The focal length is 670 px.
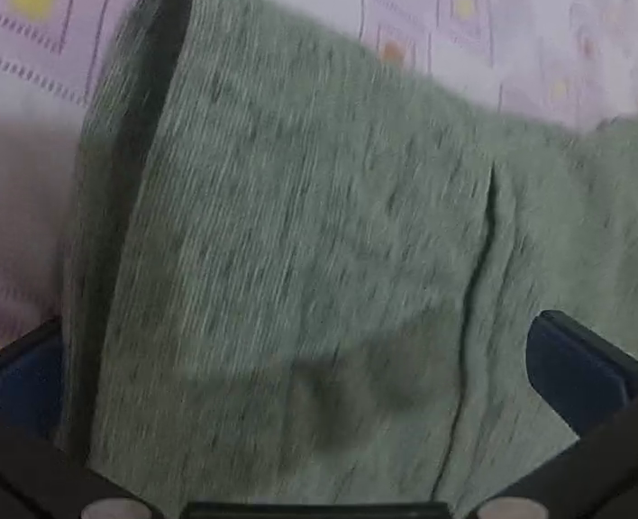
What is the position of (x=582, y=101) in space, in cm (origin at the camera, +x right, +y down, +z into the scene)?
(14.2, -8.2, 33.5)

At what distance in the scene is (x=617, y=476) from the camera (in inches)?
2.80

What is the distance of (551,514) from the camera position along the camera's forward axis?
0.213ft

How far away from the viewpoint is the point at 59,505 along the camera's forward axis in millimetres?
66

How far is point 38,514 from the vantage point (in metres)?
0.067

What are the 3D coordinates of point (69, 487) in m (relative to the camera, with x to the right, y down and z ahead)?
(-0.028, 0.026, 0.070)

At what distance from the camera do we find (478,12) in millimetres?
275

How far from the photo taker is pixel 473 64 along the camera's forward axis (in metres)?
0.267

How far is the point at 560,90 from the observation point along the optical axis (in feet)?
1.046

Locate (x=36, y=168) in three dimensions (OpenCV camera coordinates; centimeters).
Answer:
(-6.4, -1.9, 14.2)

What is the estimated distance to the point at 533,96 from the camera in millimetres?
297

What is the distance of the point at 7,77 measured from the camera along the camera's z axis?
0.453 feet
